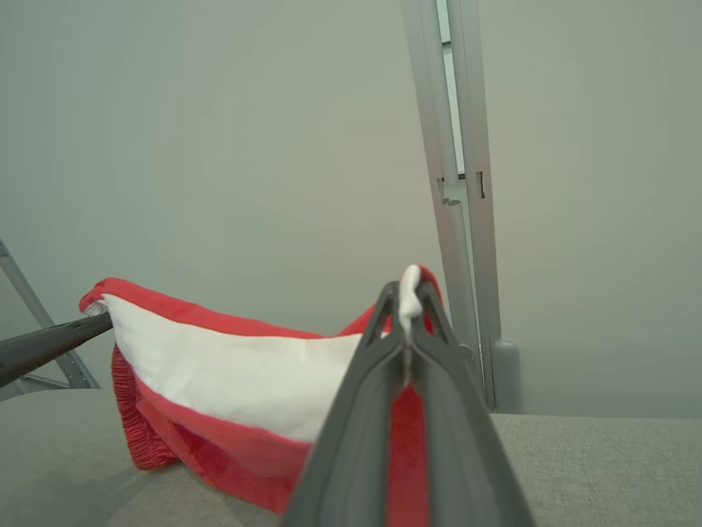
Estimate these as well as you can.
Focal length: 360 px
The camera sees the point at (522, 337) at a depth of 51.4 cm.
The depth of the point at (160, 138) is 58.6 cm.
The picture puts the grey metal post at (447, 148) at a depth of 44.0 cm.
